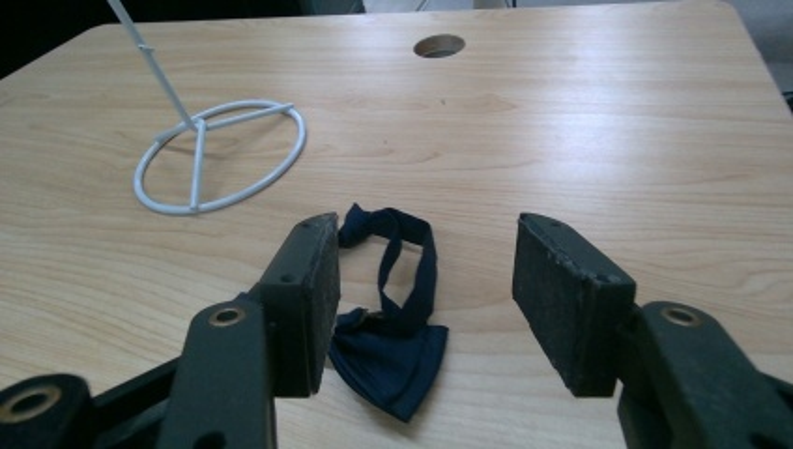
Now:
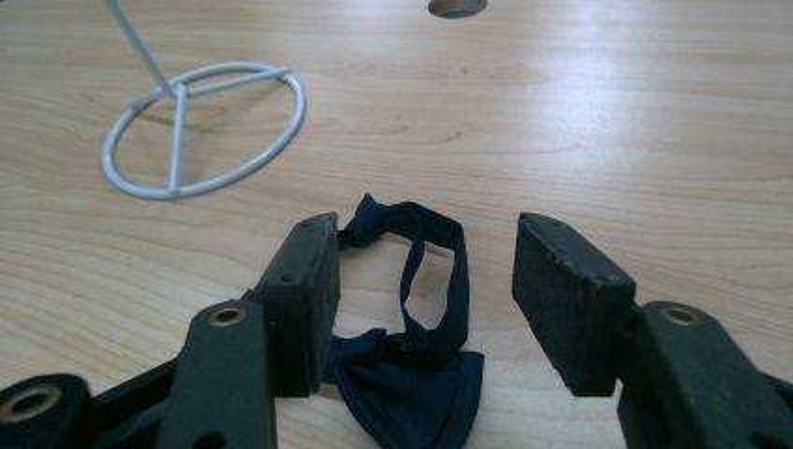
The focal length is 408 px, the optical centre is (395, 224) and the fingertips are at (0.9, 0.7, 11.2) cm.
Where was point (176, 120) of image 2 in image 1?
[197, 148]
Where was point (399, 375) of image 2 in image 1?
[376, 341]
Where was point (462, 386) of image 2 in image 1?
[428, 349]
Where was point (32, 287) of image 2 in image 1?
[76, 288]
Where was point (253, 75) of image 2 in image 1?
[262, 110]
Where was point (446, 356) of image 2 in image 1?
[414, 327]
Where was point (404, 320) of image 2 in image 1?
[381, 301]
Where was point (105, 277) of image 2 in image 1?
[137, 279]
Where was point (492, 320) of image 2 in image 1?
[457, 302]
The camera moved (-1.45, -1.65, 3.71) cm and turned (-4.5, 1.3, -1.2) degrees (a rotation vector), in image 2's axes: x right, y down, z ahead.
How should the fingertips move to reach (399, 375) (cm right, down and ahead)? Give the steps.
In image 1: (376, 341)
Lens distortion: small
Without the rotation = (376, 341) rotated by (4.5, -1.3, 1.2) degrees = (365, 307)
Parallax in y = 307 - 375 = -68 px
Pixels from centre = 307 - 224 = 83 px
Depth = (focal length * move down - pixels from centre * move ahead) / parallax = (408 * (-1.65) - 83 * 3.71) / (-68) = (-673.2 - 307.93) / (-68) = -981.13 / (-68) = 14.4 cm
Right of the camera = (x - centre x) * depth / focal length = (399 - 395) * 14.4 / 408 = 0.1 cm
Down from the camera = (y - centre y) * depth / focal length = (375 - 224) * 14.4 / 408 = 5.3 cm
From the fingertips = (right, down, depth) - fingertips = (0.1, 5.3, 14.4) - (0.9, 0.7, 11.2) = (-0.8, 4.6, 3.2) cm
Between the fingers? no
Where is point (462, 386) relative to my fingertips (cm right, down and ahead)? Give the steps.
In image 1: (428, 349)
Lens distortion: small
Without the rotation = (428, 349) rotated by (4.5, -1.3, 1.2) degrees = (416, 315)
Parallax in y = 315 - 386 = -71 px
Pixels from centre = 315 - 224 = 91 px
Depth = (focal length * move down - pixels from centre * move ahead) / parallax = (408 * (-1.65) - 91 * 3.71) / (-71) = (-673.2 - 337.61) / (-71) = -1010.81 / (-71) = 14.2 cm
Right of the camera = (x - centre x) * depth / focal length = (462 - 395) * 14.2 / 408 = 2.3 cm
Down from the camera = (y - centre y) * depth / focal length = (386 - 224) * 14.2 / 408 = 5.6 cm
From the fingertips = (right, down, depth) - fingertips = (2.3, 5.6, 14.2) - (0.9, 0.7, 11.2) = (1.4, 4.9, 3.0) cm
Between the fingers? no
